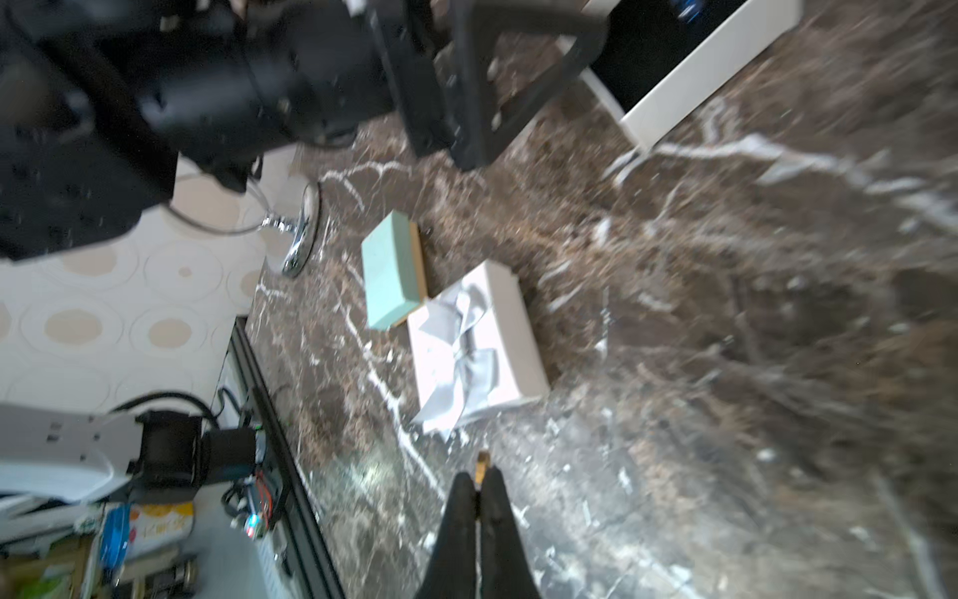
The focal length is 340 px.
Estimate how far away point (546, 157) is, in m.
0.219
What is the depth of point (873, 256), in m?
0.118
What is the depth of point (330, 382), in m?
0.368
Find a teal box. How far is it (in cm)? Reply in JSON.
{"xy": [390, 246], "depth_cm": 27.3}
